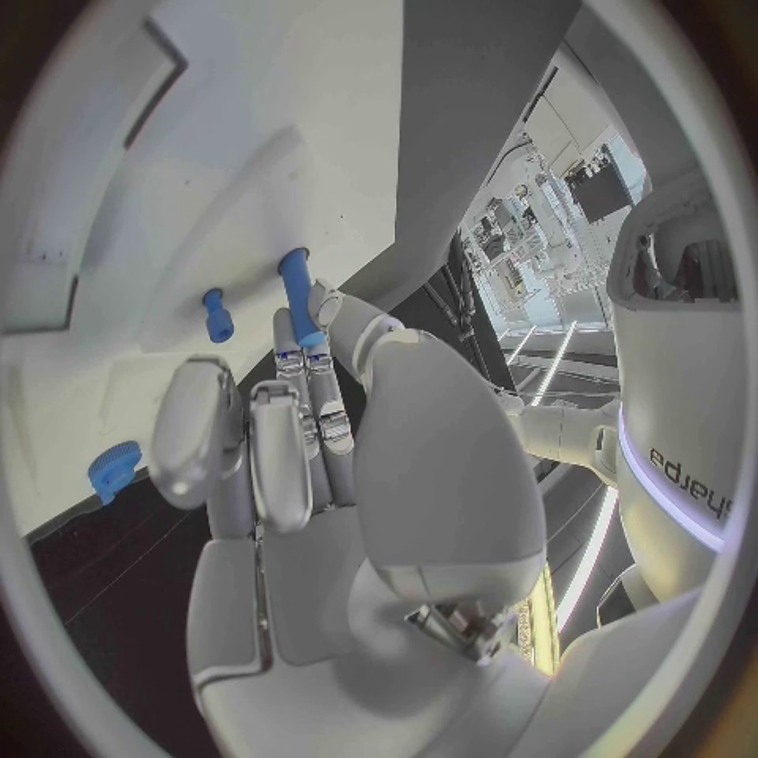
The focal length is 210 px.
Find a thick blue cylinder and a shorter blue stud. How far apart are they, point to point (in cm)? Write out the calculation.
Thick blue cylinder: at (292, 267), depth: about 11.0 cm
Shorter blue stud: at (220, 322), depth: about 8.7 cm
Gap across the image: about 4.1 cm
Depth gap = 11.0 - 8.7 = 2.3 cm
Distance = sqrt(gap across the image^2 + depth gap^2) = sqrt(4.1^2 + 2.3^2) = 4.7 cm
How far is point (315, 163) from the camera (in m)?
0.074
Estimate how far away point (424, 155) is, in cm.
11.1
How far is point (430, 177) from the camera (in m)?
0.139
